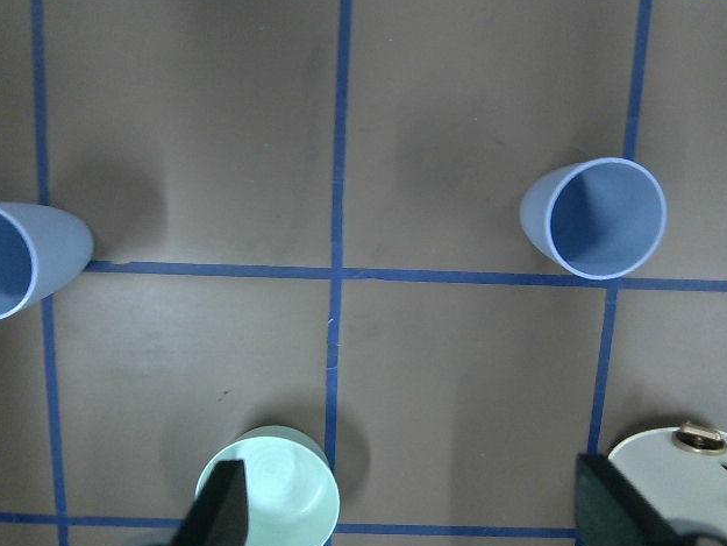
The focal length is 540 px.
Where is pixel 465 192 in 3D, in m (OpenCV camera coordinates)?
(0.085, -0.067, 0.444)

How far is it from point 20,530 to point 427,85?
54.3cm

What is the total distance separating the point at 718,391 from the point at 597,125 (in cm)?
26.3

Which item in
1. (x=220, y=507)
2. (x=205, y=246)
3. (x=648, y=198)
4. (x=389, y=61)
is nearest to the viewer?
(x=220, y=507)

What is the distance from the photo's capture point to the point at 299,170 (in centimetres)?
44.1

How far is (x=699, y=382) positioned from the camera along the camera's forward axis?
1.550ft

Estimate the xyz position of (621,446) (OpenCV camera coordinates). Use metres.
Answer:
(0.226, 0.152, 0.467)

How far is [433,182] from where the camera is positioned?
1.451 ft

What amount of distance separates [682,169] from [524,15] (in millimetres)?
181

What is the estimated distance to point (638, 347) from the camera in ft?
1.533

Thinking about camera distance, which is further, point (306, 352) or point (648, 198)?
point (306, 352)

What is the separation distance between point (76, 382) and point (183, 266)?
0.144 meters

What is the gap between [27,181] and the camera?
445mm

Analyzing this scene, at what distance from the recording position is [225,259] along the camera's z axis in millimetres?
455

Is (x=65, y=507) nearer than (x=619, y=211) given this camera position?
No

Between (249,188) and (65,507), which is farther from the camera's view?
(65,507)

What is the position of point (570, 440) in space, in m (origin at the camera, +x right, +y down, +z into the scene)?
(0.187, 0.151, 0.483)

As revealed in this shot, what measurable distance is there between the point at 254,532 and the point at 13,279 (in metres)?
0.292

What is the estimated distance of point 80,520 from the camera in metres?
0.501

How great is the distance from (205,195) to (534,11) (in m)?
0.301

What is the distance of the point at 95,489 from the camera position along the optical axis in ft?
1.624

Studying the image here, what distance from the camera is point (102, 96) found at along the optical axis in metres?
0.432

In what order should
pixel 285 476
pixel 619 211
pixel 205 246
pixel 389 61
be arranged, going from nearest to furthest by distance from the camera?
pixel 619 211 < pixel 389 61 < pixel 205 246 < pixel 285 476
